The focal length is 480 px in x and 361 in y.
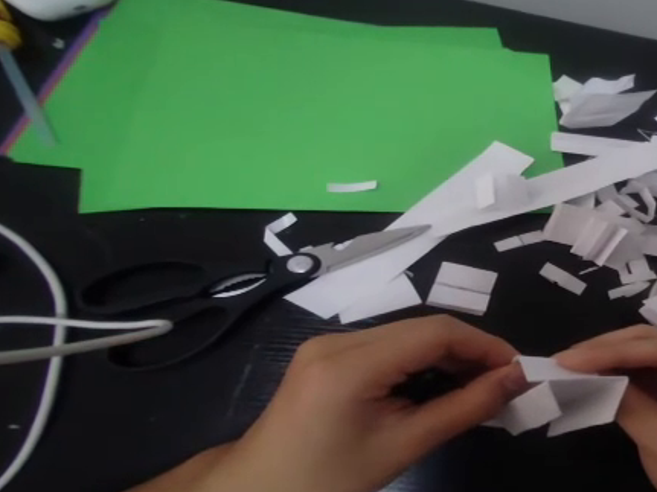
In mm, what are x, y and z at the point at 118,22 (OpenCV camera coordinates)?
(-140, -219, 459)

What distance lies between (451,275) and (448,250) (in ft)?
0.078

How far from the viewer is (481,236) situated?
0.327 meters

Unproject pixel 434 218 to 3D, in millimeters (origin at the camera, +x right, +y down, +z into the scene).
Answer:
(68, -25, 335)

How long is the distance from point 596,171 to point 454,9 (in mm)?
237

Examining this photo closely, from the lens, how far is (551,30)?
1.290 feet

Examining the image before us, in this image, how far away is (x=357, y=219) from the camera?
35.2 cm

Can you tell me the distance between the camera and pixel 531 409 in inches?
7.31

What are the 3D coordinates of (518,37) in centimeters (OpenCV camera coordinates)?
(15.4, -24.4, 40.1)

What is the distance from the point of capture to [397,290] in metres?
0.312

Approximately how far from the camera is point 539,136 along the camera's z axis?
35.6 cm

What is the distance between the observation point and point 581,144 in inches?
13.56

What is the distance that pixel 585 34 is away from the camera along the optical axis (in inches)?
15.19

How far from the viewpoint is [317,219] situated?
1.173 ft
